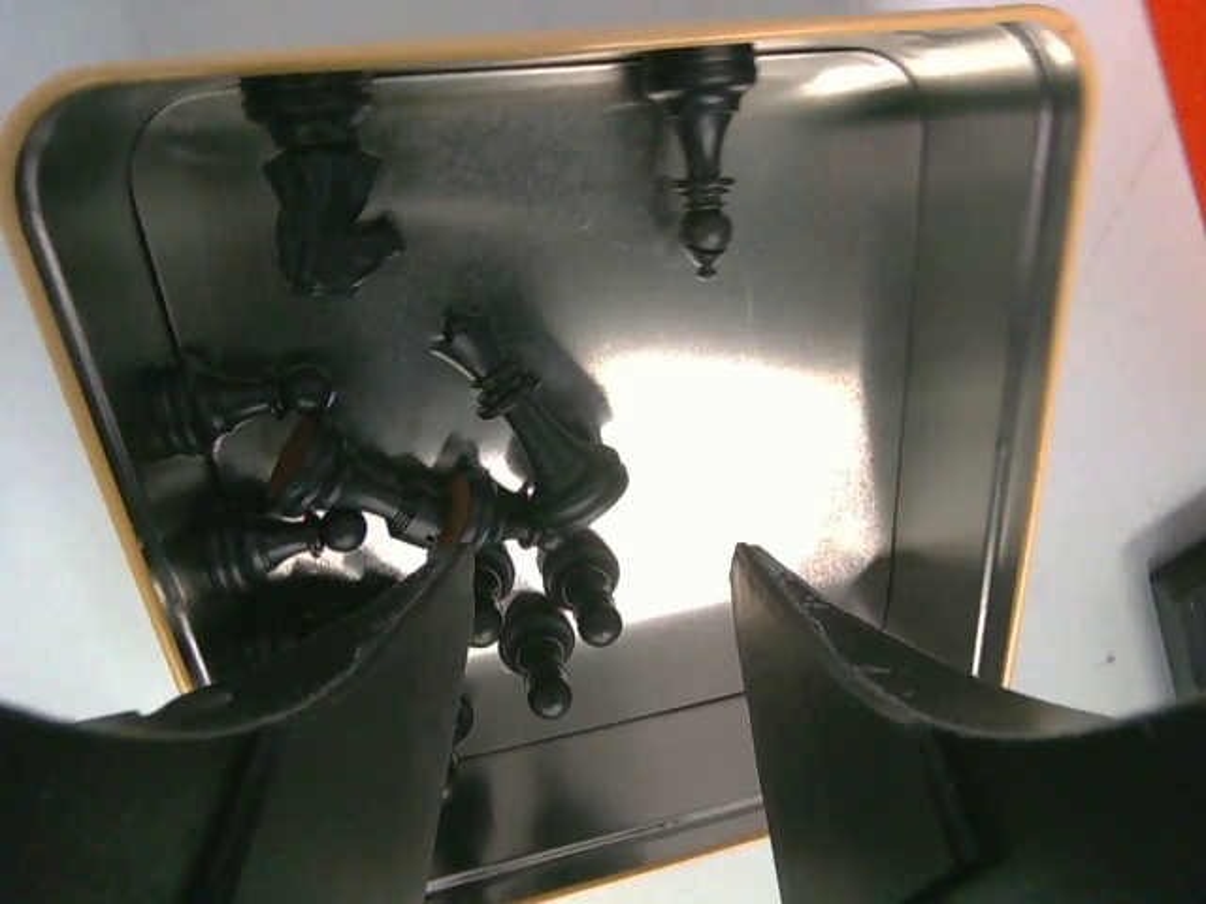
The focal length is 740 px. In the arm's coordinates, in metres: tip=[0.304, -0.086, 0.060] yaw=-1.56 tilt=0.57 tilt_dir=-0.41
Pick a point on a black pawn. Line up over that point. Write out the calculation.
Black pawn: pixel (537, 635)
Going straight down, the gripper lands at: (578, 504)
Gap right in the image: about -0.008 m
Gap up in the image: about -0.044 m
Image right, in the arm's axes = (cos(yaw), sin(yaw)) = (cos(-1.56), sin(-1.56)) = (0.011, -1.000)
Image up, in the arm's axes = (-sin(yaw), cos(yaw)) = (1.000, 0.011)
Move = gap right * image right + gap up * image up = -0.008 * (0.011, -1.000) + (-0.044) * (1.000, 0.011) = (-0.044, 0.008) m
Target = tip + move = (0.304, -0.086) + (-0.044, 0.008) = (0.260, -0.078) m
Length of the move = sqrt((-0.044)^2 + 0.008^2) = 0.045 m
Lined up before the move (within 0.02 m)? 0.045 >= 0.02, so no
